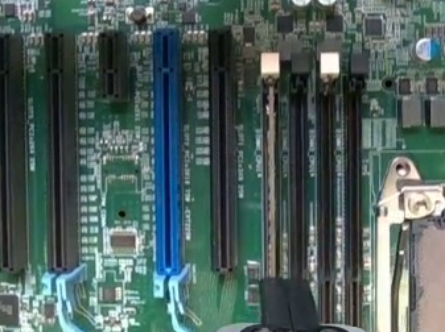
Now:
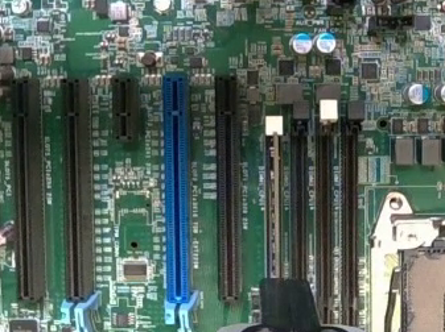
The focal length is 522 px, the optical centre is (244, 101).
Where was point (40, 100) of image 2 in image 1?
[23, 60]
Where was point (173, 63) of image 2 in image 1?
[164, 20]
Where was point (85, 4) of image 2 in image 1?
out of view
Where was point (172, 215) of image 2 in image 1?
[162, 181]
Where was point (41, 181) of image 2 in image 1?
[24, 145]
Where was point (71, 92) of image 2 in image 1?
[55, 47]
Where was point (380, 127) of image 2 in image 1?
[386, 87]
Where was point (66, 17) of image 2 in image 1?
out of view
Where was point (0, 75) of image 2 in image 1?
out of view
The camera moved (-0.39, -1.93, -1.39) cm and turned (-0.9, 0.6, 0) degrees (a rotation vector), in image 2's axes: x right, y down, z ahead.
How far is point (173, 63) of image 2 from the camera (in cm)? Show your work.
Match in image 1: (164, 20)
Lens distortion: small
Without the rotation = (164, 20) rotated by (0.9, -0.6, 0) degrees = (158, 11)
Disparity in y = 11 − 63 = -52 px
Pixels from centre = 11 − 101 = -90 px
Depth = (focal length × move down − pixels from centre × move ahead) ÷ disparity = (522 × (-1.93) − (-90) × (-1.39)) ÷ (-52) = (-1007.46 − 125.1) ÷ (-52) = -1132.56 ÷ (-52) = 21.8 cm
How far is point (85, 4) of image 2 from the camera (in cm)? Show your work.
Match in image 1: out of view, so can't triangulate
Depth by eye ≈ 21.3 cm
